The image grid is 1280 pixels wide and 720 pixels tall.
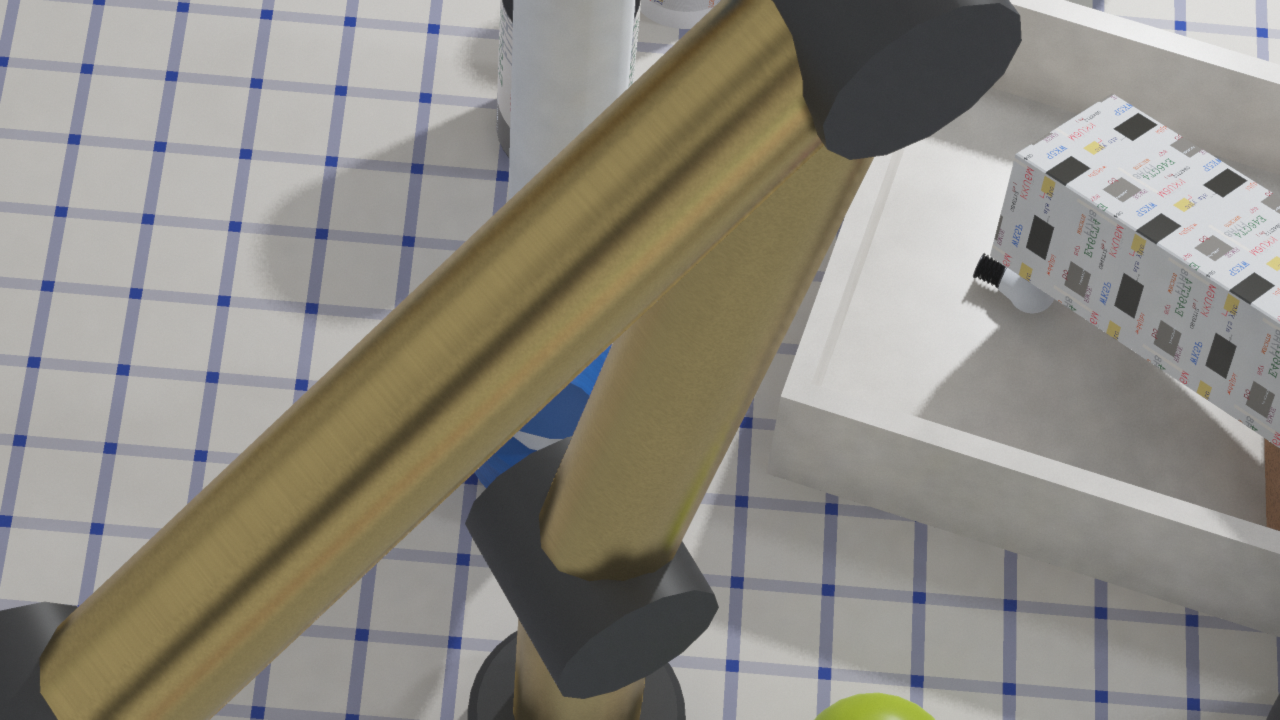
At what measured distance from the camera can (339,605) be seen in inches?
60.02

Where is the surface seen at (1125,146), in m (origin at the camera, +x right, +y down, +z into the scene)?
(0.225, -0.099, 1.543)

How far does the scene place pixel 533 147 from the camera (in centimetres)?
131.8

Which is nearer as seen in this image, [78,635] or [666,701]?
[78,635]

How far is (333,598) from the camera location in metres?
1.083

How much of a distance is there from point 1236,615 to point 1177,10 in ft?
1.145

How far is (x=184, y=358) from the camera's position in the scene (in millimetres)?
1584

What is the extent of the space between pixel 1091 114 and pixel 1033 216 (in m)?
0.060

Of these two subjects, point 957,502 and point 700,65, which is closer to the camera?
point 700,65

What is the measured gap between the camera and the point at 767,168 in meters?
1.056

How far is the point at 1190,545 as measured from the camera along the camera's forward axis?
1.499m

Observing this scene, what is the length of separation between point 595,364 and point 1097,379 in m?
0.279

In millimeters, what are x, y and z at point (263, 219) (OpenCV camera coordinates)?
(-184, -69, 1625)

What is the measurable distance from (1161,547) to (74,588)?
49.6cm

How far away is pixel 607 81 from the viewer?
127.8 cm

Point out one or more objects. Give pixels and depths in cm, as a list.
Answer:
- bulb [1012,285]: 160.6 cm

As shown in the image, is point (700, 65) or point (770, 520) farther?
point (770, 520)

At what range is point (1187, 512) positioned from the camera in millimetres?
1488
